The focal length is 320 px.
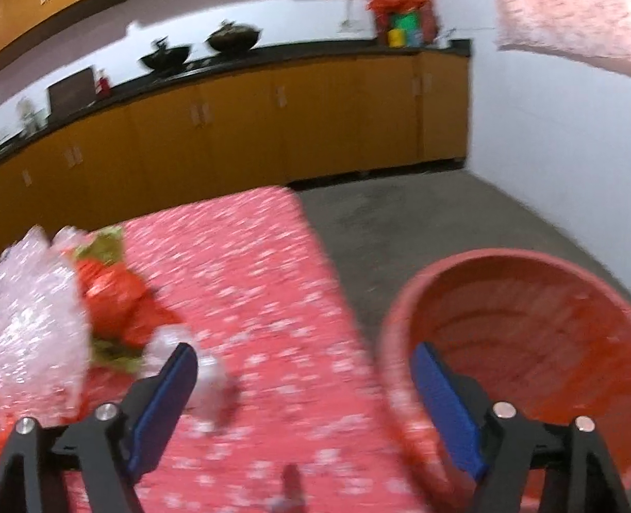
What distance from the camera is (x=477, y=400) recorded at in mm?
74

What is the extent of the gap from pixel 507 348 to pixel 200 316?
0.35 meters

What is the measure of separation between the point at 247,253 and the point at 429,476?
0.890 feet

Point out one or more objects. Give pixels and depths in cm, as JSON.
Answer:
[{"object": "basket", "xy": [539, 341], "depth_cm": 30.3}]

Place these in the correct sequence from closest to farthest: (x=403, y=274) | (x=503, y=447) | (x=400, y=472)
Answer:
1. (x=503, y=447)
2. (x=400, y=472)
3. (x=403, y=274)

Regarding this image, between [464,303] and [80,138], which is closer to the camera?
[464,303]

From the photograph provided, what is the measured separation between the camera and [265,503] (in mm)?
129

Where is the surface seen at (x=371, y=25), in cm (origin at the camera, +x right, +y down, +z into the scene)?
(39.3, -157.5, 170.7)

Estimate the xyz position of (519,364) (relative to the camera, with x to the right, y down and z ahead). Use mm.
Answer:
(264, 136, 328)

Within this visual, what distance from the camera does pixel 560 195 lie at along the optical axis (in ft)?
3.67

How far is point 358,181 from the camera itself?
176.9cm

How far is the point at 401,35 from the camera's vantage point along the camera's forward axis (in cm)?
158.1

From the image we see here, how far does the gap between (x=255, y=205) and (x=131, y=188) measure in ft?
4.61

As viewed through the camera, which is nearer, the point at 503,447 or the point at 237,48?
the point at 503,447

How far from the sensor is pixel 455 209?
55.73 inches

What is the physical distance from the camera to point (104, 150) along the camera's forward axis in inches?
51.89

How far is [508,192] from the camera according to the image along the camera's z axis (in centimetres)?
149.8

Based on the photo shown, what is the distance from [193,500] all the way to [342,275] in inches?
38.74
